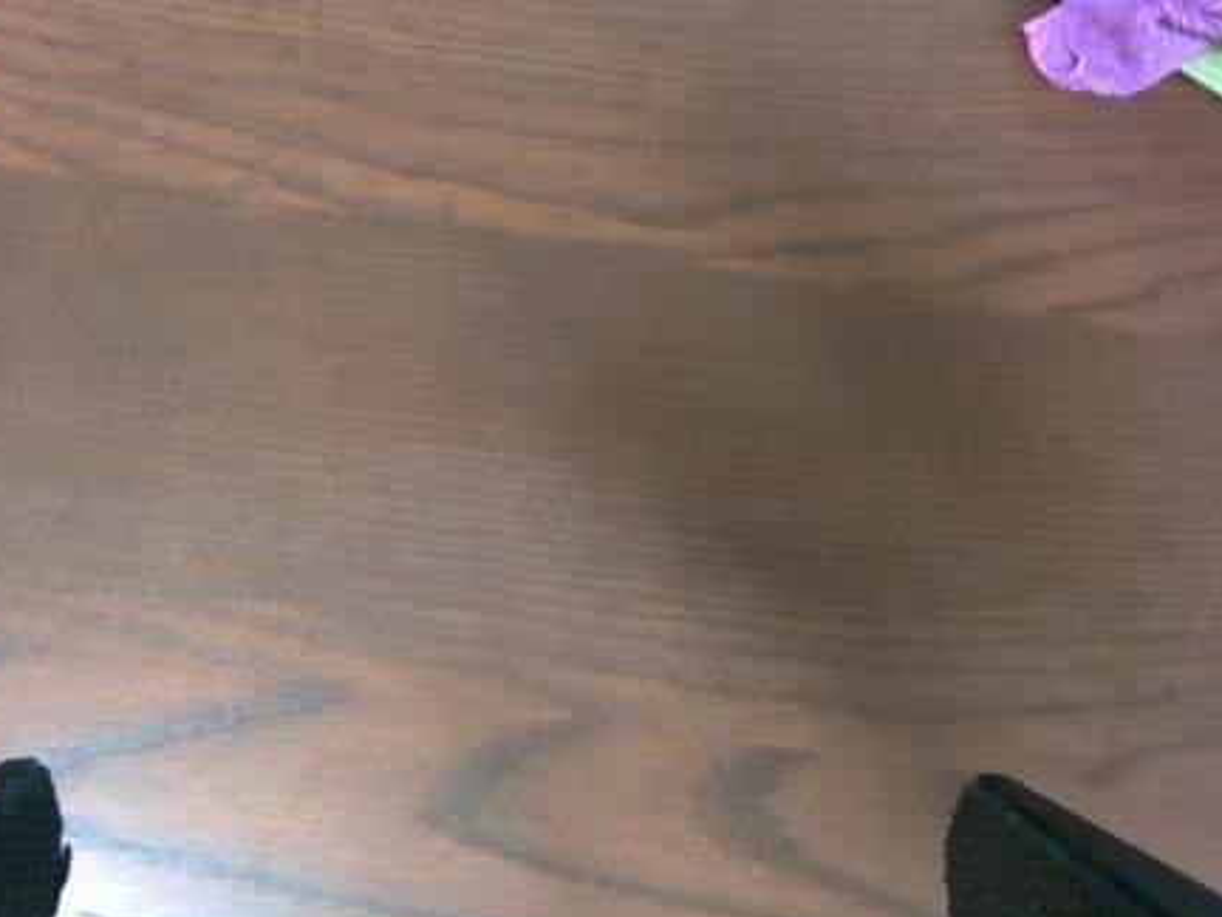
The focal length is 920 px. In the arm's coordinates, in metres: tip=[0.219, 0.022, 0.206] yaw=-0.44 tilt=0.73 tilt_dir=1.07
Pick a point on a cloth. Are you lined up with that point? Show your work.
Cloth: at (1110, 43)
Going straight down, the gripper lands at: (457, 802)
Error right in the picture ≈ 0.265 m
Error up in the picture ≈ 0.304 m
Picture right, in the arm's axes = (cos(yaw), sin(yaw)) = (cos(-0.44), sin(-0.44)) = (0.905, -0.426)
Picture up, in the arm's axes = (-sin(yaw), cos(yaw)) = (0.426, 0.905)
Move = error right · picture right + error up · picture up = 0.265 · (0.905, -0.426) + 0.304 · (0.426, 0.905) = (0.369, 0.162) m
New position = tip + move = (0.219, 0.022) + (0.369, 0.162) = (0.588, 0.184) m
Length of the move = √(0.369² + 0.162²) = 0.403 m
Lined up (within 0.02 m)? 0.403 ≥ 0.02, so no
